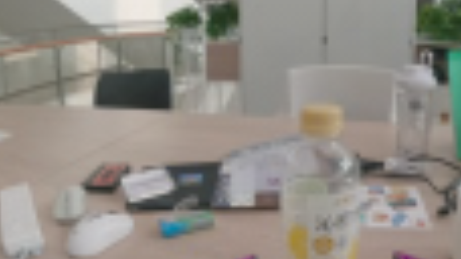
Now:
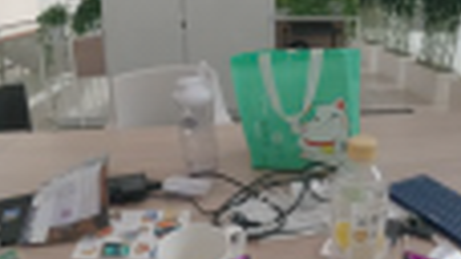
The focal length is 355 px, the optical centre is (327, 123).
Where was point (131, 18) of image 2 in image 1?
[270, 28]
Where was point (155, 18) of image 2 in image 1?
[295, 31]
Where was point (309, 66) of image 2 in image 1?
out of view
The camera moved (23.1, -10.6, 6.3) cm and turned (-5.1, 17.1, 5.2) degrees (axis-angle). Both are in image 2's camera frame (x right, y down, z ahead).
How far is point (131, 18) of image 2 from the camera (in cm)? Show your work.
In image 1: (270, 28)
Lens distortion: too large to triangulate
Estimated depth ≈ 262.7 cm
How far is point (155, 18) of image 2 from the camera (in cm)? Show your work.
In image 1: (295, 31)
Lens distortion: too large to triangulate
Estimated depth ≈ 267.9 cm
